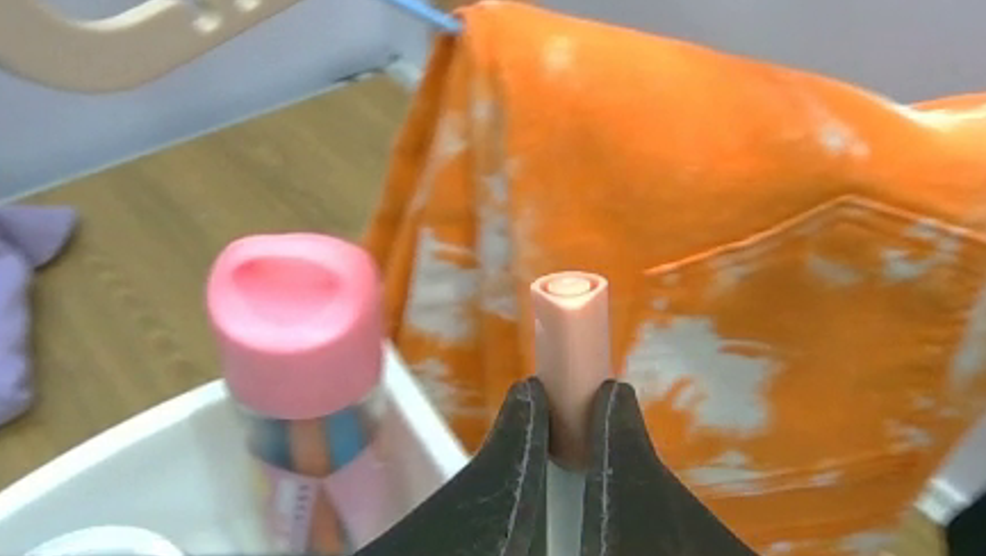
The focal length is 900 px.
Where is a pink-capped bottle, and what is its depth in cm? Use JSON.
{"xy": [292, 295], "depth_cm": 21.8}
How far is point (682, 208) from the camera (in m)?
0.28
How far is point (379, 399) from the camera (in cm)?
25.2
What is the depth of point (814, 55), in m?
0.56
